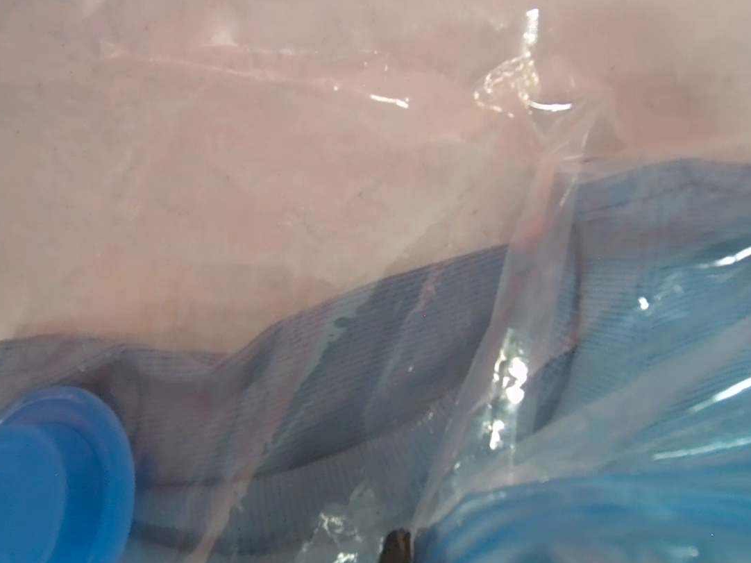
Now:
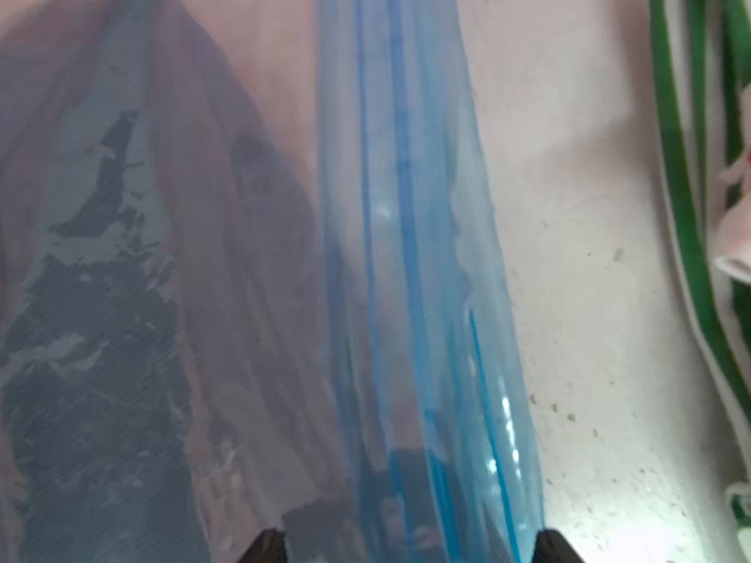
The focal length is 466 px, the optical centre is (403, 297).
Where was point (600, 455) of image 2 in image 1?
out of view
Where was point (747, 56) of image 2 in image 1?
out of view
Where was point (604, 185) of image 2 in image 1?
out of view
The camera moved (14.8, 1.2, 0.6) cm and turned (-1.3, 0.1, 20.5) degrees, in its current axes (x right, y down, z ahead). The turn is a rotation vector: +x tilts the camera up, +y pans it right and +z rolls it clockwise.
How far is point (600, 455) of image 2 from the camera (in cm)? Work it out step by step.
Same point in image 1: out of view, so can't triangulate
Depth by eye: about 12.5 cm
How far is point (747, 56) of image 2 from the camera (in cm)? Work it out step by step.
Same point in image 1: out of view, so can't triangulate
Depth by eye: about 10.0 cm
